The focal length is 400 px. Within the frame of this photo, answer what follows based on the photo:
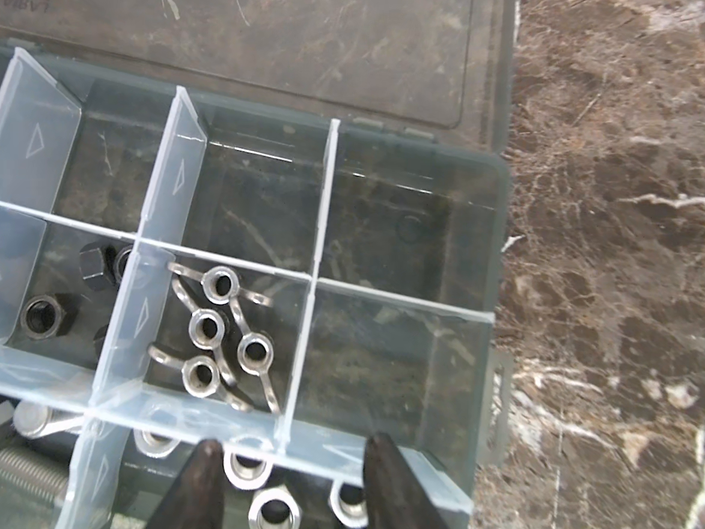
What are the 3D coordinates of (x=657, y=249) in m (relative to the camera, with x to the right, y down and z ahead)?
(0.163, -0.009, 0.248)

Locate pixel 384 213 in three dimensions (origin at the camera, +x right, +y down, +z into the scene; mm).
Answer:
(16, -27, 224)

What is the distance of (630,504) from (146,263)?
25.6 cm

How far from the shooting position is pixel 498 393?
224mm

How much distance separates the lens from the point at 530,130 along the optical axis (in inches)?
9.61

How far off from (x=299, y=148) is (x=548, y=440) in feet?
0.615

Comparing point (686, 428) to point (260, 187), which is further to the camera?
point (686, 428)

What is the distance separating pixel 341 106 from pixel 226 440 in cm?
17.0

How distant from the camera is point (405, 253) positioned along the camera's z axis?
224mm

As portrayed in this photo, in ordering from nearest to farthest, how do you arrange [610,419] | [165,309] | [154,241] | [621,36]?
[154,241] → [165,309] → [610,419] → [621,36]

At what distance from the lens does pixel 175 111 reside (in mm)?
157

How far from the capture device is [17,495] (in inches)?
6.89

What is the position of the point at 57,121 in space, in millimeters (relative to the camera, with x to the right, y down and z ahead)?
(-152, -69, 184)

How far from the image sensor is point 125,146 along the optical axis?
0.676 feet

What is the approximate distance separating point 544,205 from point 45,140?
266 mm

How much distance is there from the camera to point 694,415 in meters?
0.241

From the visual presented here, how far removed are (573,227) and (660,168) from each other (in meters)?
0.063

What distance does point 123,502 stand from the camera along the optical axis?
0.191 m

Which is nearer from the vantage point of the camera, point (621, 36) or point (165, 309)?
point (165, 309)

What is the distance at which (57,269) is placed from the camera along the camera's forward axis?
0.195 metres

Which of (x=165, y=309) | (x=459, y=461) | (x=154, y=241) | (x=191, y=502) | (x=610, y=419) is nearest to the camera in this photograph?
(x=191, y=502)

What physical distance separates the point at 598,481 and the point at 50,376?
10.44 inches

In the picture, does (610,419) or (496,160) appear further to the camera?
(610,419)
